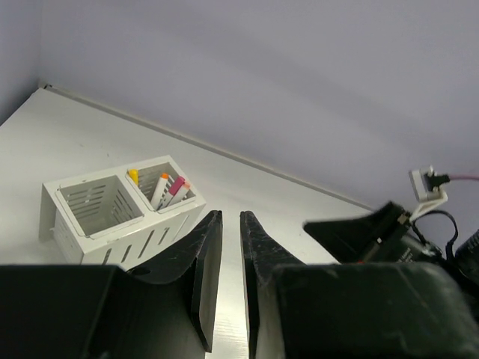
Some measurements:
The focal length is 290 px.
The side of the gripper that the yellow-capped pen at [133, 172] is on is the left.
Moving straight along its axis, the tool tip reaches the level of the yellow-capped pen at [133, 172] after 0.19m.
